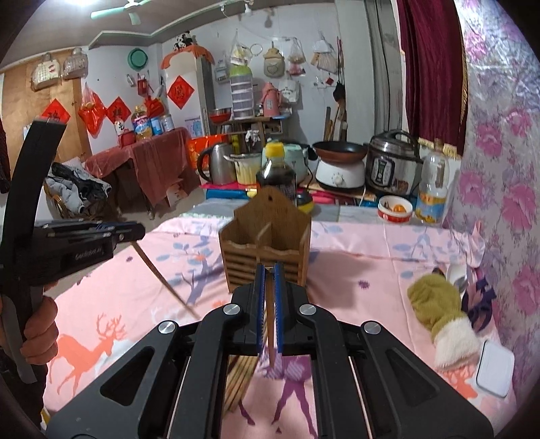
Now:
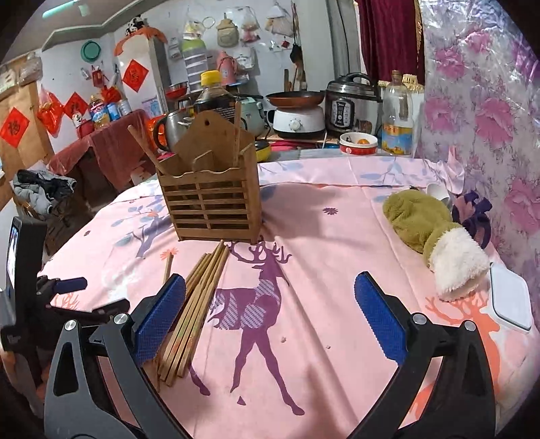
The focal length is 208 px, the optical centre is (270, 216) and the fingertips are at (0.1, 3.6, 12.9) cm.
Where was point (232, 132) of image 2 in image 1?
[293, 212]
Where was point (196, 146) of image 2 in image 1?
[257, 216]
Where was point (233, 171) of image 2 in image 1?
[292, 255]
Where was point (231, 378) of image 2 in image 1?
[273, 414]
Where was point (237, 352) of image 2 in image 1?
[280, 397]
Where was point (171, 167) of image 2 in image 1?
[231, 231]
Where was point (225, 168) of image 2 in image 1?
[284, 247]
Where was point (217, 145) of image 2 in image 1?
[277, 220]
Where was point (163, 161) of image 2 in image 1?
[225, 226]
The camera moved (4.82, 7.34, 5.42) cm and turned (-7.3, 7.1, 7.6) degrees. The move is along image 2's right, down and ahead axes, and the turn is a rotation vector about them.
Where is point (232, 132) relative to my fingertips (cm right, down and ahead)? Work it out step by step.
In image 1: (293, 212)
Lens distortion: too large to triangulate
Estimated depth: about 29.3 cm
Right of the camera: about -5.7 cm
Down from the camera: about -12.7 cm
From the fingertips = (right, down, depth) - fingertips = (-5.7, -12.7, 29.3) - (0.1, 3.6, 12.9) = (-5.8, -16.3, 16.4) cm
Would closing now pinch that exact spot? no
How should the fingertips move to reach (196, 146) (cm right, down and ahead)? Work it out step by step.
In image 1: (257, 216)
Lens distortion: too large to triangulate
Estimated depth: about 31.3 cm
Right of the camera: about -12.1 cm
Down from the camera: about -11.4 cm
From the fingertips = (right, down, depth) - fingertips = (-12.1, -11.4, 31.3) - (0.1, 3.6, 12.9) = (-12.2, -15.0, 18.4) cm
Would closing now pinch that exact spot? no
